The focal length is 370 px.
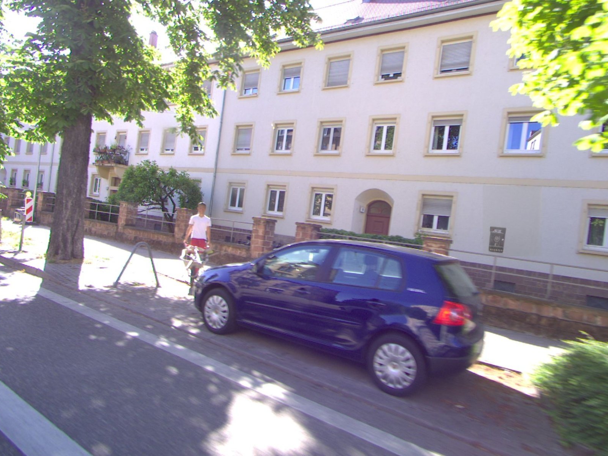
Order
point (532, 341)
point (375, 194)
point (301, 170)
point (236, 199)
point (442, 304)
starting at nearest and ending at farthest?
point (442, 304) → point (532, 341) → point (375, 194) → point (301, 170) → point (236, 199)

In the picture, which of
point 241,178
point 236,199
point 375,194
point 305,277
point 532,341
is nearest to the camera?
point 305,277

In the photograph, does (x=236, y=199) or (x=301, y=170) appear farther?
(x=236, y=199)

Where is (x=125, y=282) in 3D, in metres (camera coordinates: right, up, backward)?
(-3.63, -1.07, -7.88)

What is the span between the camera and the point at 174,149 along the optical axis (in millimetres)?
23636

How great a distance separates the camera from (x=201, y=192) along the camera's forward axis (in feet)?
72.0

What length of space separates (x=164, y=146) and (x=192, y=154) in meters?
3.14

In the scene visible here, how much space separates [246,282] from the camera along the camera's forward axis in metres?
4.95

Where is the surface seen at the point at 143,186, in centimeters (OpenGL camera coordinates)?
(-741, 185, -1800)

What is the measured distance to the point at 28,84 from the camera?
26.5 feet

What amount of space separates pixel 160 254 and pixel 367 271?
32.7 feet

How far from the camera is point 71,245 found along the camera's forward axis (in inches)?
353

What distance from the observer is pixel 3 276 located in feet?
23.7

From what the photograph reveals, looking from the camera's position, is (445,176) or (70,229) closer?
(70,229)

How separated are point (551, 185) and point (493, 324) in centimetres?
727

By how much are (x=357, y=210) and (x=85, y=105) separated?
10658 millimetres

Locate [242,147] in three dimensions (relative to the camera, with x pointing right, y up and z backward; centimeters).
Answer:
(-332, 419, -2071)

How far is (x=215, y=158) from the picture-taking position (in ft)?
70.6

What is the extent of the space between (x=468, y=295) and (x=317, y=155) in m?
14.3

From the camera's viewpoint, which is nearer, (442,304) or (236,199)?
(442,304)

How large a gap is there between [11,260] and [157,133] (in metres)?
17.9

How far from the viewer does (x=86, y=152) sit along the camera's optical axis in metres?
9.01

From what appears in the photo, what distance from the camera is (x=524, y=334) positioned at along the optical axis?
22.9ft
